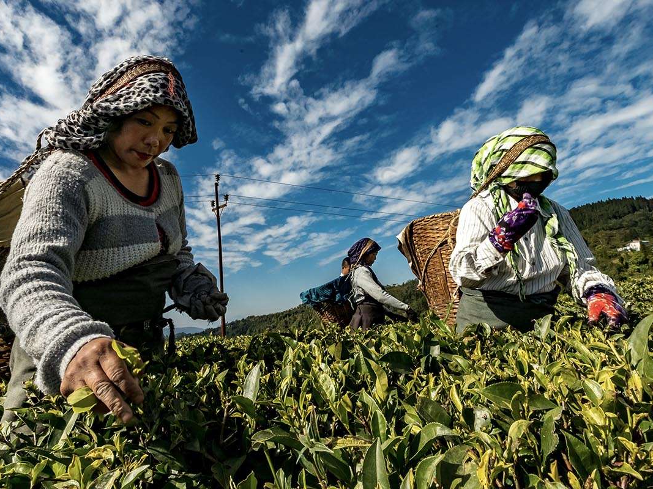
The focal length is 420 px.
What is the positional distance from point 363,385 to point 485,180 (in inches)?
84.2

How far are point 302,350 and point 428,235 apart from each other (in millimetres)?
2492

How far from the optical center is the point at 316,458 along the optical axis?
0.75 m

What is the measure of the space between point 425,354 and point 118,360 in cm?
100

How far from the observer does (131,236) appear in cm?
166

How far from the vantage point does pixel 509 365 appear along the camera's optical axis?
1.25 metres

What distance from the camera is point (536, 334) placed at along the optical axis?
1.66 m

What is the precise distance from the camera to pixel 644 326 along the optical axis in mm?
989

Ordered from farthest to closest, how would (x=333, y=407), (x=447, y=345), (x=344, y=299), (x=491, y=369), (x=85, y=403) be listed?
(x=344, y=299), (x=447, y=345), (x=491, y=369), (x=333, y=407), (x=85, y=403)

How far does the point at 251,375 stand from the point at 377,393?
34 cm

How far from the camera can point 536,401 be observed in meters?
0.85

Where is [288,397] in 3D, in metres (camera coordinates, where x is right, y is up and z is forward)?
(-0.10, -0.38, 1.03)

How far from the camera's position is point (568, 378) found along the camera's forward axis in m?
0.96

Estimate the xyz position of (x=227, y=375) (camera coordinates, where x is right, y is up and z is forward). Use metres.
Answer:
(-0.40, -0.52, 1.62)

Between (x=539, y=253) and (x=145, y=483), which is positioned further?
(x=539, y=253)

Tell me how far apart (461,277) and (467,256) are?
0.14m

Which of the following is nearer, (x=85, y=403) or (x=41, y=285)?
(x=85, y=403)

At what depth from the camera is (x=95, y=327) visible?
943mm

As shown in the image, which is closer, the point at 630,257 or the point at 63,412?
the point at 63,412

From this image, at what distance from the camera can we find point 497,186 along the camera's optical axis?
9.34ft

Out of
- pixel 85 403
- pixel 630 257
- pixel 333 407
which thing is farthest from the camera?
pixel 630 257

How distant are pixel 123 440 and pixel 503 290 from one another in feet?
8.00

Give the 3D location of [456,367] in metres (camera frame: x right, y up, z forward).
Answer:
(0.40, -0.38, 1.34)
